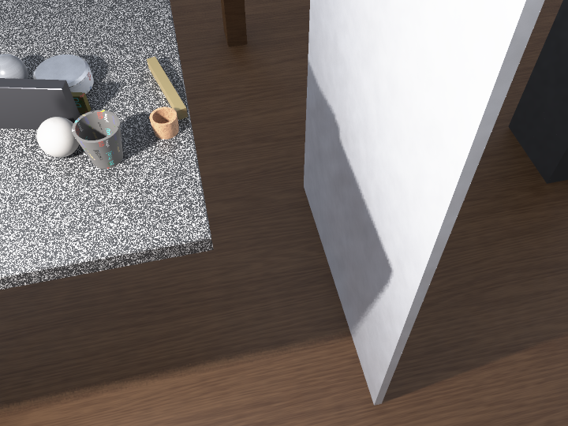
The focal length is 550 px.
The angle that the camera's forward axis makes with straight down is 37 degrees.
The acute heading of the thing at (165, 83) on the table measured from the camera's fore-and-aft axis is 27 degrees.
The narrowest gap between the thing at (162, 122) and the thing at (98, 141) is 4.8 centimeters.
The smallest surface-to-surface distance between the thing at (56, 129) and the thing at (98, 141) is 1.1 centimeters.
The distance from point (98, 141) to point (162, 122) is 12.8 centimeters.
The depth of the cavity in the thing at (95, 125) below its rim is 5.9 centimeters.
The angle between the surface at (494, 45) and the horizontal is 90 degrees.
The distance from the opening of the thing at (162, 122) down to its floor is 2.4 centimeters.
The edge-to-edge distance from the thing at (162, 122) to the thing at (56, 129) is 10.0 centimeters.
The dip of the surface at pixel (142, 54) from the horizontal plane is 0 degrees.
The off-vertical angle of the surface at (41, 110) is 0 degrees.
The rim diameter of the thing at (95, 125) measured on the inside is 5.5 centimeters.
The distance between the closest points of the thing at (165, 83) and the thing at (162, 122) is 0.8 centimeters.
